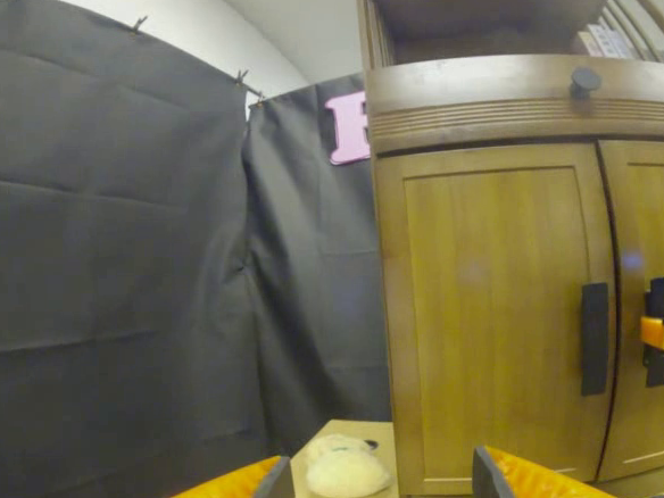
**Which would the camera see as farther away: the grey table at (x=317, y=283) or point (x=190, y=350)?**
The camera can't see the grey table from here.

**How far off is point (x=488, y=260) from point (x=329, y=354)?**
I get 988 millimetres.

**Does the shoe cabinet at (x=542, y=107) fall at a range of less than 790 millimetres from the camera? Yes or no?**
Yes

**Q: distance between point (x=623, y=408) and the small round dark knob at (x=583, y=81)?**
I get 472 millimetres.

